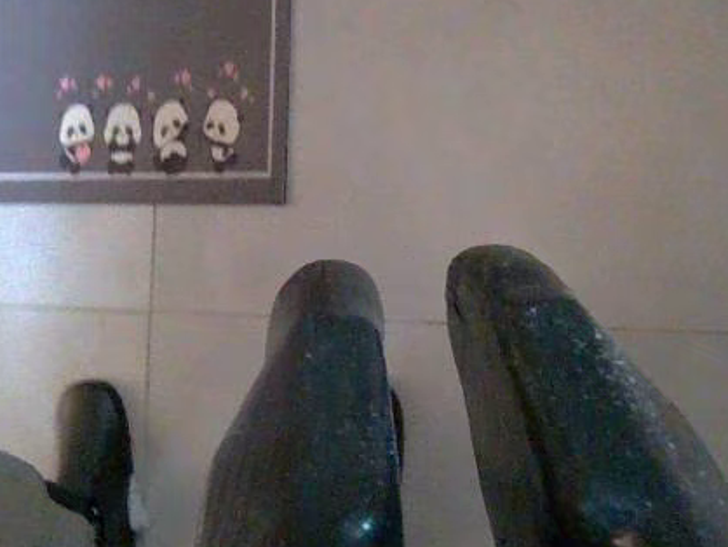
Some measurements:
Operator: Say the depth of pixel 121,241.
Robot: 66.1 cm.
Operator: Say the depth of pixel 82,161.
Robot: 66.2 cm.
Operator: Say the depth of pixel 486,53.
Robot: 62.2 cm.
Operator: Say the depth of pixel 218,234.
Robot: 65.3 cm.
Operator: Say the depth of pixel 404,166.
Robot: 63.4 cm.
